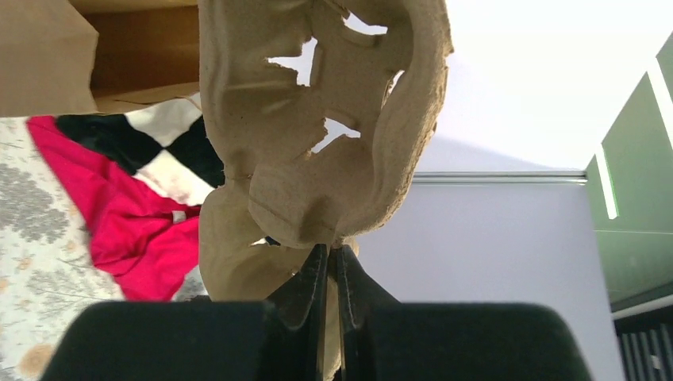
1. Camera-to-point [459, 204] range? Use a full sentence.
In this image, the depth of point [459, 204] is roughly 102.7 centimeters.
2. whether point [478, 119] is farther from the viewer than point [250, 160]
Yes.
3. is point [121, 47] behind point [261, 266] depth-wise
Yes.
4. Estimate the camera's range to point [90, 230]. Use a full sentence.
In this image, the depth of point [90, 230] is roughly 55.0 centimeters.
5. distance from camera to point [581, 39]? Use a full sentence.
Judging by eye, point [581, 39] is 63.5 centimeters from the camera.
